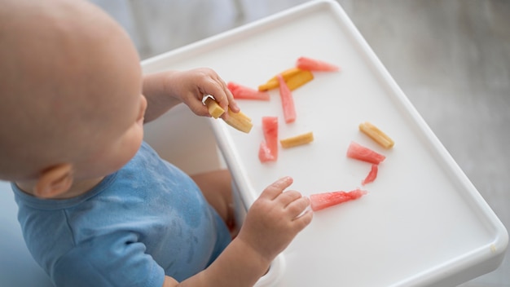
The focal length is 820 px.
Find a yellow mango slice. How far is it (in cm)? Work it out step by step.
Pixel: (287, 77)
Edge pixels: (258, 86), (311, 73)
Size in the image = sqrt((311 - 258)^2 + (86 - 73)^2) = 55 px
Physical size ≈ 7.6 cm
Depth = focal length * physical size / size in the image = 820 * 7.6 / 55 = 113.3 cm
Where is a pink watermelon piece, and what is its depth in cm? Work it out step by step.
Pixel: (333, 198)
Edge pixels: (310, 203), (366, 192)
Size in the image = sqrt((366 - 310)^2 + (203 - 192)^2) = 57 px
Physical size ≈ 6.9 cm
Depth = focal length * physical size / size in the image = 820 * 6.9 / 57 = 99.3 cm
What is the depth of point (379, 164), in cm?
103.4
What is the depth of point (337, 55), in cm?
115.9
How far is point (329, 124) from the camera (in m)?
1.087
